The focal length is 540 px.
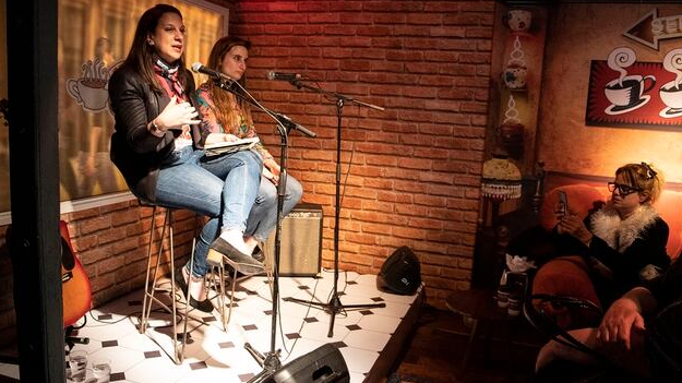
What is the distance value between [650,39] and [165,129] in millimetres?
3355

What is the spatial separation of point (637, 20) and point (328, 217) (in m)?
2.84

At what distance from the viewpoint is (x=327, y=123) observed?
15.5ft

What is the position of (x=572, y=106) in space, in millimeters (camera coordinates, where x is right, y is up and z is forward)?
(1710, 628, 4002)

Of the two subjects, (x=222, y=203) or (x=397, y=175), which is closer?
(x=222, y=203)

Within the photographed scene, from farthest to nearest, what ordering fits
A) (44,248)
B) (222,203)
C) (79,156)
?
(79,156), (222,203), (44,248)

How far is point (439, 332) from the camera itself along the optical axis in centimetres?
410

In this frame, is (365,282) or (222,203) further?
(365,282)

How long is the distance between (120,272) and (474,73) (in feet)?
9.89

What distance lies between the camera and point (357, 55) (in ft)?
15.0

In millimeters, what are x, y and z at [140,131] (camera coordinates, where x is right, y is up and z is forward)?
(-917, 274, 2513)

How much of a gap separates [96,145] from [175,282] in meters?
1.06

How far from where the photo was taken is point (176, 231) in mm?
4426

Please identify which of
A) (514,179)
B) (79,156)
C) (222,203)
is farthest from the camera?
(514,179)

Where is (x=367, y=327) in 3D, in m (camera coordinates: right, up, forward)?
(0.18, -0.92, 3.66)

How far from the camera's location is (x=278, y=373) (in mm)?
2326

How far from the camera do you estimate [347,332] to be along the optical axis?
3.56 metres

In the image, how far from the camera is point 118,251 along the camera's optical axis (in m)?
3.82

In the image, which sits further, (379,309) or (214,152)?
(379,309)

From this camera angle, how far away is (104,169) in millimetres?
3622

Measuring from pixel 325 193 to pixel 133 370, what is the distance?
2376 millimetres

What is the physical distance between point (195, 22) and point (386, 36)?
1.53 meters

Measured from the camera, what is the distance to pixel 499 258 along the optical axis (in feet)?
14.2
